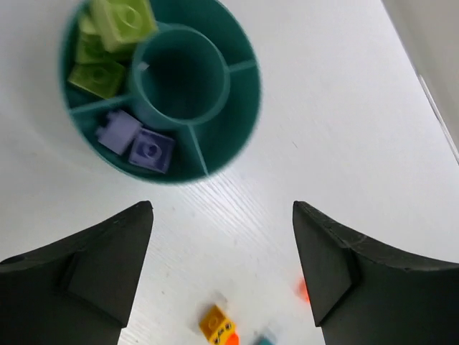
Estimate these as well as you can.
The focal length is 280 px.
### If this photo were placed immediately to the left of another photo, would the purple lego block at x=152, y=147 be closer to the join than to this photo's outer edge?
no

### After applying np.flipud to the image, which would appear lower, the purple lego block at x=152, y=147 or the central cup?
the central cup

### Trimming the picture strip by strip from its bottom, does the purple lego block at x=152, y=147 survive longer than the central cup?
no

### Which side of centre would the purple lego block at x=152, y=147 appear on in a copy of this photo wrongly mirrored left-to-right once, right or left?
right

